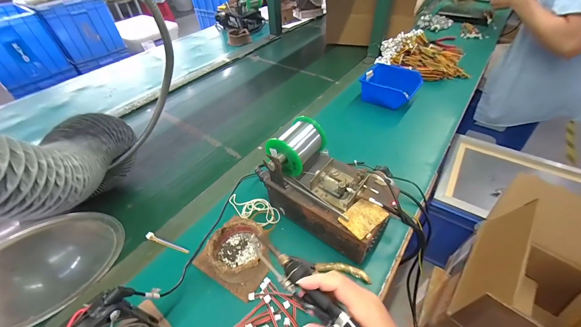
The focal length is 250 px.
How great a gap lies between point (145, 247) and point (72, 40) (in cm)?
229.7

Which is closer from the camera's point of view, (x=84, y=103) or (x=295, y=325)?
(x=295, y=325)

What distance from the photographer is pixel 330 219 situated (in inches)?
13.47

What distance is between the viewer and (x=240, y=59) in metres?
0.932

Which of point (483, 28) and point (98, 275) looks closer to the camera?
point (98, 275)

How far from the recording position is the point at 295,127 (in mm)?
411

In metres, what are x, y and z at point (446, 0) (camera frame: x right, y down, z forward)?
(0.843, -0.882, 1.331)

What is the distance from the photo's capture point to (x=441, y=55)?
717mm

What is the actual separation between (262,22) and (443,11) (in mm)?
849

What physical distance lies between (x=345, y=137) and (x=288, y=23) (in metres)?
0.773

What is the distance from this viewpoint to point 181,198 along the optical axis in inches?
19.33

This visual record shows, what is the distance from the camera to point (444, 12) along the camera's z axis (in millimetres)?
1111

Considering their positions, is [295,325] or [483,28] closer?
[295,325]

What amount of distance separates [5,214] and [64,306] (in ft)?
0.594

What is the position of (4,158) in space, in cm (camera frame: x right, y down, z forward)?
(-25.9, -0.4, 22.2)

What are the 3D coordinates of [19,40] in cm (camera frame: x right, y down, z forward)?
(-181.6, -82.7, 164.8)

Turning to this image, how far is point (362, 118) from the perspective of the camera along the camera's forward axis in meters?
0.706

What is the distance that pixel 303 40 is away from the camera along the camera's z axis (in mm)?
1079

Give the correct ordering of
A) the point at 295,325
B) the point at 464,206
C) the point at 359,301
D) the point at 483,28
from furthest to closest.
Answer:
the point at 483,28 → the point at 464,206 → the point at 295,325 → the point at 359,301

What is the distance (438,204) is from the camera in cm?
86.2

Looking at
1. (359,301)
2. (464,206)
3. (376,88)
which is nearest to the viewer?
(359,301)

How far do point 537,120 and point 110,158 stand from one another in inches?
63.65

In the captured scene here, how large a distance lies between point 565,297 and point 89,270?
3.610ft
